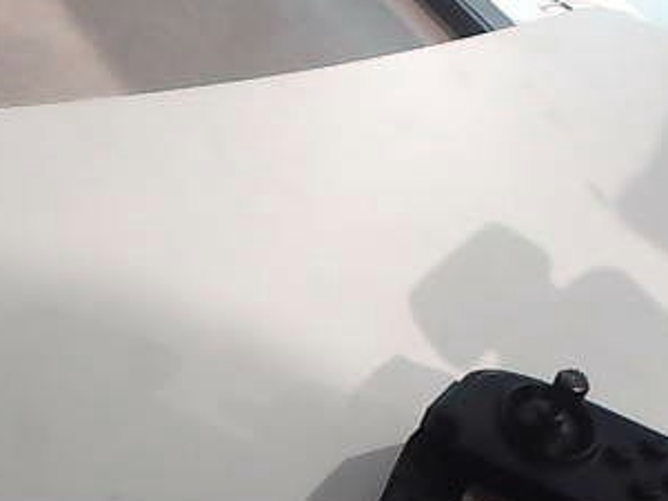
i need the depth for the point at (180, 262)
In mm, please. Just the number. 362
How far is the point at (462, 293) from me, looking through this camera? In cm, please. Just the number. 40.1
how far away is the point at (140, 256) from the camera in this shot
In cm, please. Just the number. 35.8
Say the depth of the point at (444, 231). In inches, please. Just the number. 16.7
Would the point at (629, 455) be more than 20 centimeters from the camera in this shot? yes
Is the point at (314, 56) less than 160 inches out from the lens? yes
